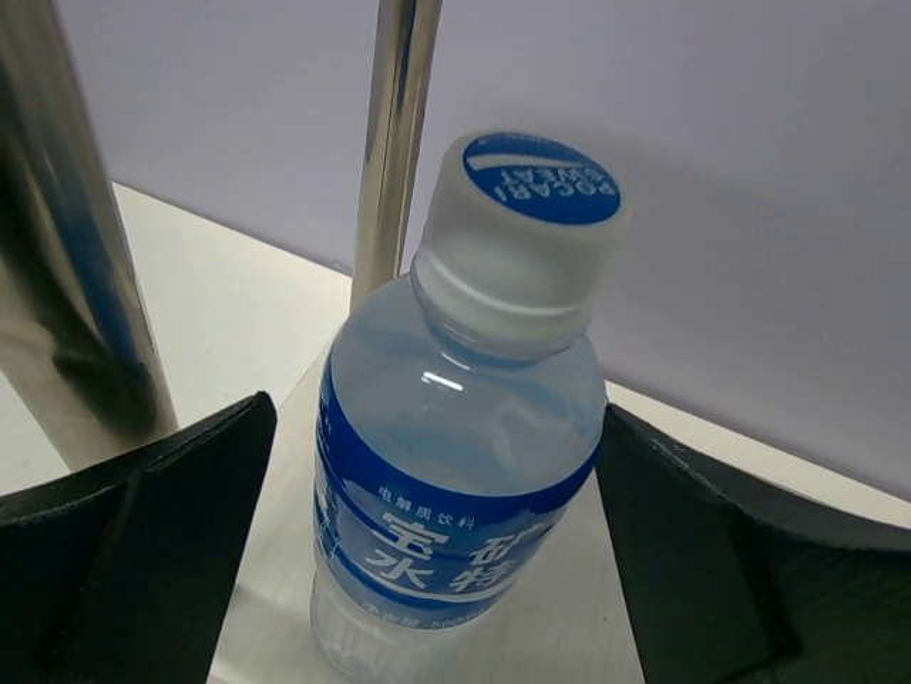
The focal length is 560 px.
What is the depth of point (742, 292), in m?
0.34
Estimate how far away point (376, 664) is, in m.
0.19
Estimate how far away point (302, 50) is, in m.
0.34
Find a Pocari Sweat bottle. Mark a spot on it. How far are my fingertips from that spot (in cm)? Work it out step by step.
Where the fingertips would meet: pixel (431, 412), depth ≈ 14.9 cm
Pocari Sweat bottle: pixel (463, 398), depth ≈ 9.5 cm
Ahead = object depth - fingertip depth = 9.5 - 14.9 = -5.4 cm
Right of the fingertips ≈ 0.8 cm
Down from the fingertips ≈ -0.9 cm
Total distance = sqrt(ahead^2 + right^2 + down^2) = sqrt((-5.4)^2 + 0.8^2 + (-0.9)^2) = 5.5 cm
